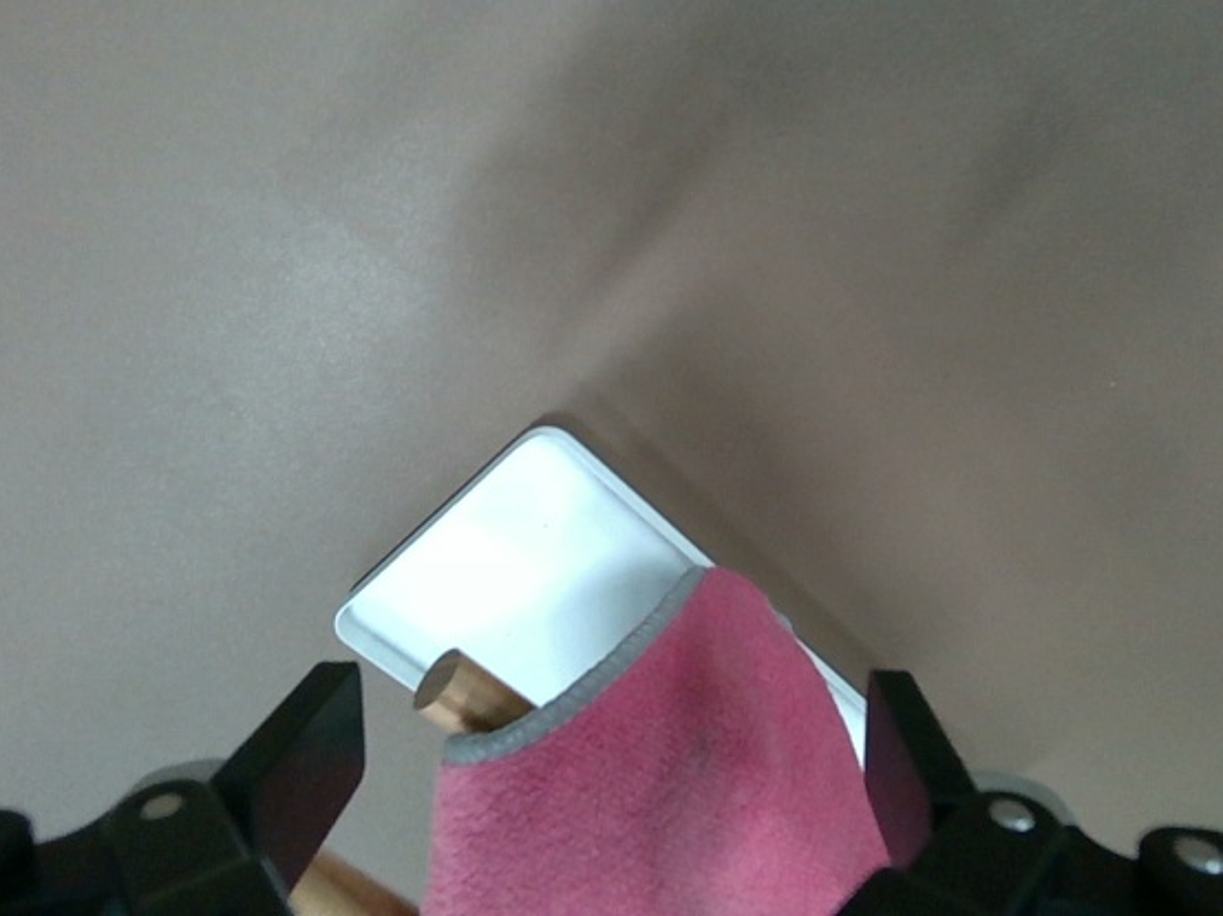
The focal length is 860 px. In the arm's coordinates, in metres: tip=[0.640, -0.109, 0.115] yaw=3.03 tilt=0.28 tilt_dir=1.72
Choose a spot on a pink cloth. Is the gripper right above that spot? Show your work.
Pink cloth: at (689, 789)
Going straight down, the gripper lands at: (614, 679)
Offset right in the image ≈ 0.015 m
Offset up in the image ≈ -0.024 m
Image right, in the arm's axes = (cos(yaw), sin(yaw)) = (cos(3.03), sin(3.03)) = (-0.994, 0.111)
Image up, in the arm's axes = (-sin(yaw), cos(yaw)) = (-0.111, -0.994)
Move = offset right × image right + offset up × image up = 0.015 × (-0.994, 0.111) + (-0.024) × (-0.111, -0.994) = (-0.012, 0.026) m
Goal = tip + move = (0.640, -0.109) + (-0.012, 0.026) = (0.628, -0.083) m
Length of the move = √((-0.012)² + 0.026²) = 0.029 m
Lined up (within 0.02 m)? 0.029 ≥ 0.02, so no
